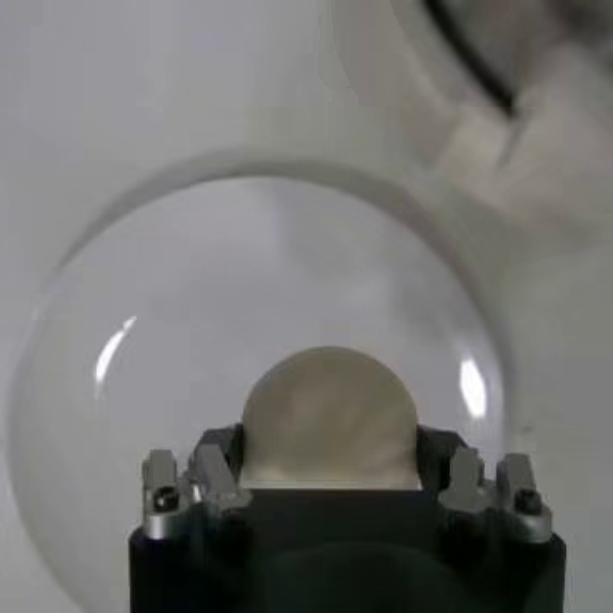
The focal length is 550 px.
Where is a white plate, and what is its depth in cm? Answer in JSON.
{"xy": [254, 269], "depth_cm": 35.2}
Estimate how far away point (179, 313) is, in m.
0.353
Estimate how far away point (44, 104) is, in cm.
34.0
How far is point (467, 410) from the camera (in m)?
0.357
